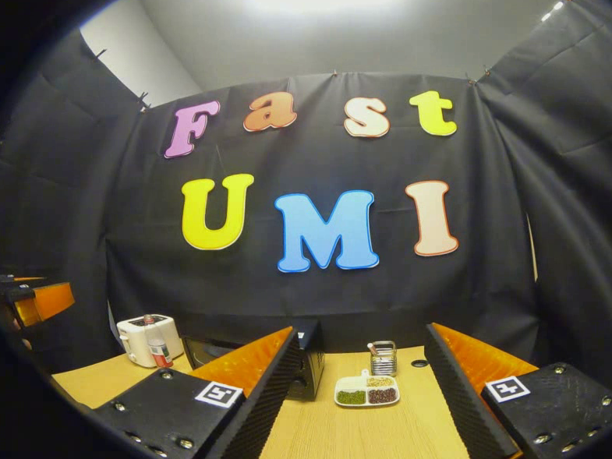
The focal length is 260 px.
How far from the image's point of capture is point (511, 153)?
68.5cm

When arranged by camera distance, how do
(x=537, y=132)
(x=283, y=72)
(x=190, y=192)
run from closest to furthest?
(x=537, y=132), (x=190, y=192), (x=283, y=72)

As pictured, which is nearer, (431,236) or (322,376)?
(322,376)

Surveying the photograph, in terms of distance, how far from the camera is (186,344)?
1.723ft

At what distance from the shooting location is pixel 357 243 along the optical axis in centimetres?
79.4

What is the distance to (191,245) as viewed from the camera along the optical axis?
0.909 meters

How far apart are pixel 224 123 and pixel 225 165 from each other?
10.11 inches

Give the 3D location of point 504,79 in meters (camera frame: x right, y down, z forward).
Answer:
(0.818, -0.773, 0.636)

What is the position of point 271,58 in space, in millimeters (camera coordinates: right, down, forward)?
(-439, -1823, 1852)

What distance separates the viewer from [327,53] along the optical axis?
1.723m

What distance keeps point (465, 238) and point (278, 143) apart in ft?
2.615

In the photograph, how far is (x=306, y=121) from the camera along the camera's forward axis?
918 mm

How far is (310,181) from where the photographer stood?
862mm

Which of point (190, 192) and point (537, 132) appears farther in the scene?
point (190, 192)

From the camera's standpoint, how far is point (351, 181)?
2.746ft

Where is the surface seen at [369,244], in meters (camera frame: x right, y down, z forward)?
(0.206, 0.055, 0.787)

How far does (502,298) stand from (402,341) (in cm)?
39.8

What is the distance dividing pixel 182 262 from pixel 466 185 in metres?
1.137

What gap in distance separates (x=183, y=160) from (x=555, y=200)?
1.476 metres

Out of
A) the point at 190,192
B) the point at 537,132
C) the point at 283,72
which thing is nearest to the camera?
the point at 537,132

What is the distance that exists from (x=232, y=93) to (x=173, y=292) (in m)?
1.050

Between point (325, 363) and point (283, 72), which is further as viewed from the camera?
point (283, 72)

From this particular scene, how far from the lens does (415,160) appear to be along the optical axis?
810 millimetres
